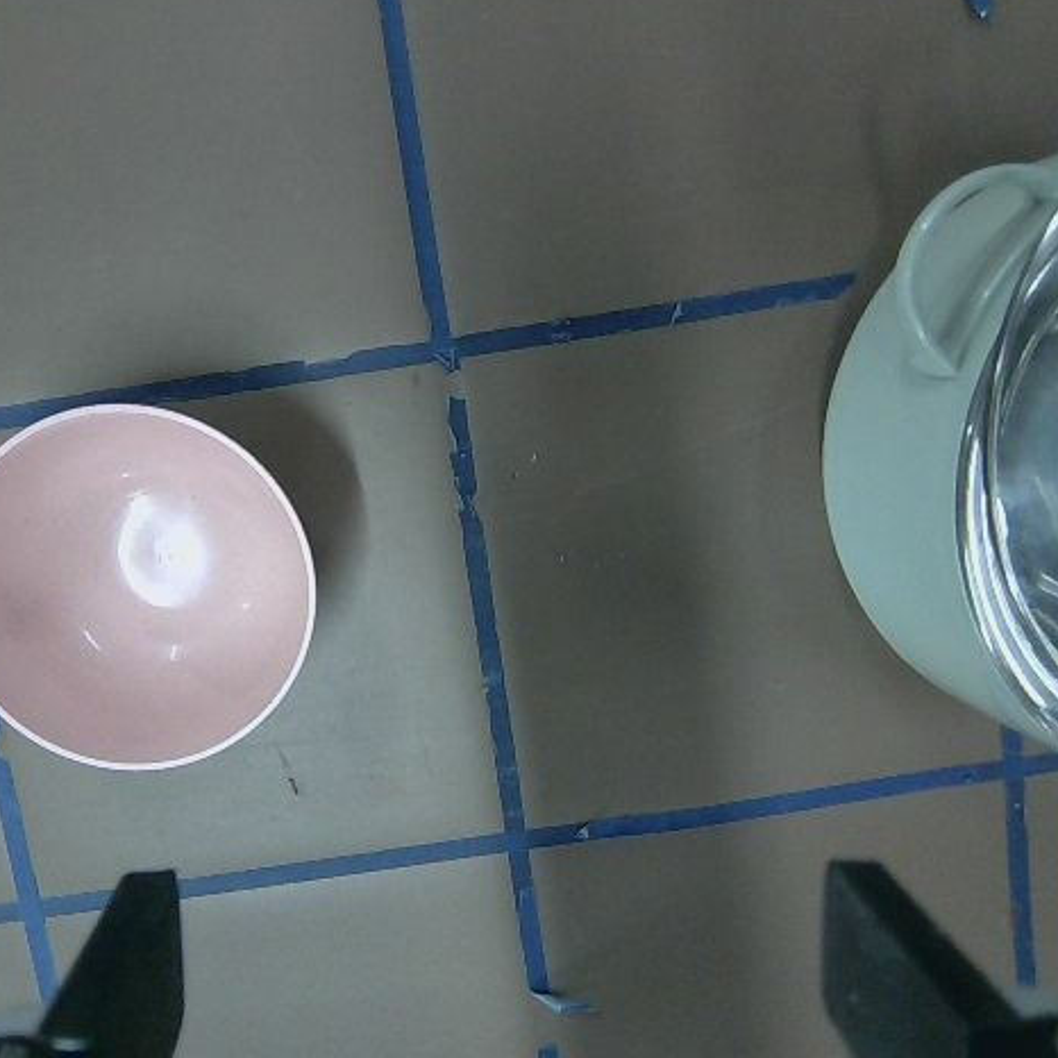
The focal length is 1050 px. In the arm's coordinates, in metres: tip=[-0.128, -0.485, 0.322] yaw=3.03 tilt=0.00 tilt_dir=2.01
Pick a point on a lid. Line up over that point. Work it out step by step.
Lid: at (1050, 423)
Where the gripper would land: (443, 559)
Gap right in the image ≈ 0.251 m
Gap up in the image ≈ 0.057 m
Image right, in the arm's axes = (cos(yaw), sin(yaw)) = (cos(3.03), sin(3.03)) = (-0.994, 0.111)
Image up, in the arm's axes = (-sin(yaw), cos(yaw)) = (-0.111, -0.994)
Move = gap right × image right + gap up × image up = 0.251 × (-0.994, 0.111) + 0.057 × (-0.111, -0.994) = (-0.256, -0.029) m
New position = tip + move = (-0.128, -0.485) + (-0.256, -0.029) = (-0.384, -0.514) m
Distance to move = √((-0.256)² + (-0.029)²) = 0.258 m
Lined up before moving (within 0.02 m)? 0.258 ≥ 0.02, so no
